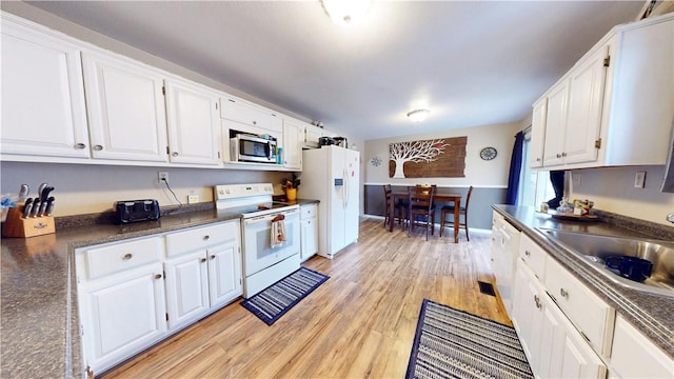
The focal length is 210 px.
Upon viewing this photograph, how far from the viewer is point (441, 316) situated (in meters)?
1.77

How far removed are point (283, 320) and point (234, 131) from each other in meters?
1.86

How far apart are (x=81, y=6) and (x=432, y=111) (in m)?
3.55

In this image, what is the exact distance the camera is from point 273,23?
1.40m

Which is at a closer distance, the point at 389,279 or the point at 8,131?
the point at 8,131

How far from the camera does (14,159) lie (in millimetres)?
1109

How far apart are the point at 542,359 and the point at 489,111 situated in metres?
3.18

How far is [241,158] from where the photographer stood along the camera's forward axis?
2105mm

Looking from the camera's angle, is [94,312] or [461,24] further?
[461,24]

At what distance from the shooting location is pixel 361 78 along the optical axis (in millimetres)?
2131

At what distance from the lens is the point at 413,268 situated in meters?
2.63

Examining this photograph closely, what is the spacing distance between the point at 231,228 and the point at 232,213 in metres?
0.20

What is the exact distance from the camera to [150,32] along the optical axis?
1.50 meters

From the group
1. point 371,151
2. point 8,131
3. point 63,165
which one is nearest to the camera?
point 8,131

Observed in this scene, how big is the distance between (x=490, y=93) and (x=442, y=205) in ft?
7.71

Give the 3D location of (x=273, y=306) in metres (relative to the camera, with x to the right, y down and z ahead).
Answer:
(-0.58, 1.07, 1.88)

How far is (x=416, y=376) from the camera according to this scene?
1.27 m

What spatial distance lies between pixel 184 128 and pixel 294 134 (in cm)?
128

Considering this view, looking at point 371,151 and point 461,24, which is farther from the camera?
point 371,151

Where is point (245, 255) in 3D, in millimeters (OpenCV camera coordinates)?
(-861, 622, 1948)

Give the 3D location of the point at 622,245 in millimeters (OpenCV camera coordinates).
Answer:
(1649, 325, 1188)

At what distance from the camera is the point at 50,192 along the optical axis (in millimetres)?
1321

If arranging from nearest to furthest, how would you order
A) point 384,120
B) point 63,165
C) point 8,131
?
1. point 8,131
2. point 63,165
3. point 384,120
